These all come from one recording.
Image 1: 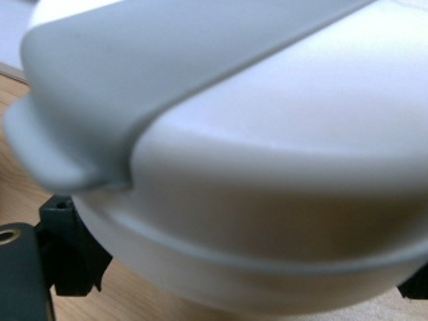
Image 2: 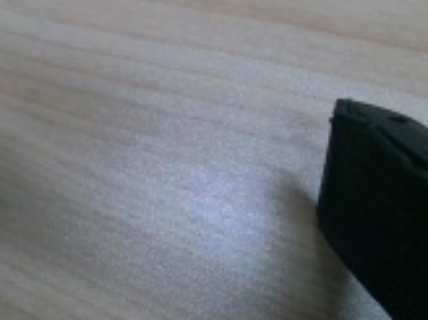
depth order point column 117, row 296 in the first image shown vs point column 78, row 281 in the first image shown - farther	point column 117, row 296 in the first image shown
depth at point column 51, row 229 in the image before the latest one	7.2 cm
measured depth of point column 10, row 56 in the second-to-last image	20.2 cm
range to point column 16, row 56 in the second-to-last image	20.2 cm
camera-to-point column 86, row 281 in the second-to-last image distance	7.4 cm
